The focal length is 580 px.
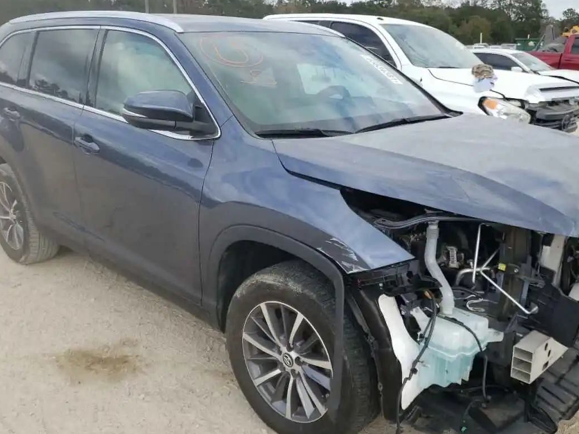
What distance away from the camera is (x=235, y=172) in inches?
108

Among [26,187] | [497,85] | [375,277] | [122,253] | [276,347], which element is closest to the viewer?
[375,277]

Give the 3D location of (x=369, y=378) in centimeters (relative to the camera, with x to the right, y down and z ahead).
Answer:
(33, 67, 241)

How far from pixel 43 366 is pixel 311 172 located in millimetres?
2080

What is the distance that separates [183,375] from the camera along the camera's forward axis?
334 cm

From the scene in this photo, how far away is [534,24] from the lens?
5830cm

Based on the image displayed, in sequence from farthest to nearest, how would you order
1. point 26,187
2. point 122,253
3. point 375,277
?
1. point 26,187
2. point 122,253
3. point 375,277

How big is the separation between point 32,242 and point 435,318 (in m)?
3.42

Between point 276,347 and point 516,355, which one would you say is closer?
point 516,355

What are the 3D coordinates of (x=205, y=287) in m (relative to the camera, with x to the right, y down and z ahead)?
(-0.43, 0.36, 3.02)

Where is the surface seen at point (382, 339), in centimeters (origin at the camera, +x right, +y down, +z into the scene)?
(37, 49, 232)

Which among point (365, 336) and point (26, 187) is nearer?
point (365, 336)

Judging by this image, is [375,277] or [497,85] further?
[497,85]

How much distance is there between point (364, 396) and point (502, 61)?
11920 millimetres

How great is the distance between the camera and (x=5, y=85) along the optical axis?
14.8ft

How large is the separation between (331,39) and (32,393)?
2.81 m

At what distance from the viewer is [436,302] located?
2.42 m

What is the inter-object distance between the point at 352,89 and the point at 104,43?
60.8 inches

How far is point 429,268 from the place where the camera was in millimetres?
2389

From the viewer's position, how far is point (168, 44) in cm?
315

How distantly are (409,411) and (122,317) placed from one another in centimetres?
231

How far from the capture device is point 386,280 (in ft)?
7.38

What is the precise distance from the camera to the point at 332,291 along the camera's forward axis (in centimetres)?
248
